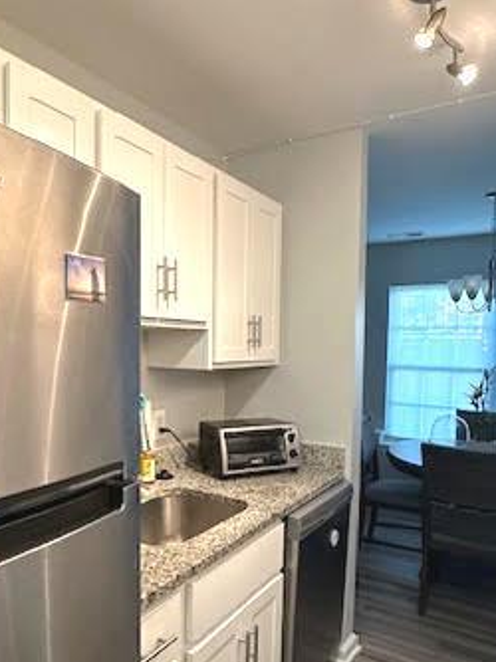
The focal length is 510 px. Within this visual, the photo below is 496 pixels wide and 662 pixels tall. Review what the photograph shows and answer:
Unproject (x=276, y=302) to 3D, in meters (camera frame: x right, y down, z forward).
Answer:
(0.12, -0.13, 2.60)

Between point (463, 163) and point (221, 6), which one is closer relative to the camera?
point (221, 6)

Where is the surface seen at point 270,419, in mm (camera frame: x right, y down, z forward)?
(98, 455, 2550)

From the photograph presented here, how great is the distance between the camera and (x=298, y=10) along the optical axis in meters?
1.65

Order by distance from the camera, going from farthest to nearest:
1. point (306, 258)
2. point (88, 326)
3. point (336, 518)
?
point (306, 258) > point (336, 518) > point (88, 326)

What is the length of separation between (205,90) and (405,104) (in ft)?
2.79

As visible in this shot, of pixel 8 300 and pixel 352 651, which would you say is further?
pixel 352 651

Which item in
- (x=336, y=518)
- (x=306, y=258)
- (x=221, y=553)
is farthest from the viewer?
(x=306, y=258)

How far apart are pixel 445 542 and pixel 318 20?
2587 mm

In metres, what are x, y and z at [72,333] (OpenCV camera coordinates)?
(-0.28, 0.01, 0.79)

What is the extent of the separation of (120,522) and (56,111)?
3.63 feet

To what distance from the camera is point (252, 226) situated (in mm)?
2420

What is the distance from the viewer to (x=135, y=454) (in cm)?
96

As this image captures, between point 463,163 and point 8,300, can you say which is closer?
point 8,300

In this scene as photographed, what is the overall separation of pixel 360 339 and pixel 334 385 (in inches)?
9.9

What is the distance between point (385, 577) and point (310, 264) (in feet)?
7.26

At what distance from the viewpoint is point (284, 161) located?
8.82ft

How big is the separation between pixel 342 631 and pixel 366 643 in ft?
0.98

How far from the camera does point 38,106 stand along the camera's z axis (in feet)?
4.40

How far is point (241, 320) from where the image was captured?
2329 millimetres

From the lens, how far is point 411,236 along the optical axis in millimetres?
5310

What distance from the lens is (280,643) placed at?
6.01 ft

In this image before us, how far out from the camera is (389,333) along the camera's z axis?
5546 mm
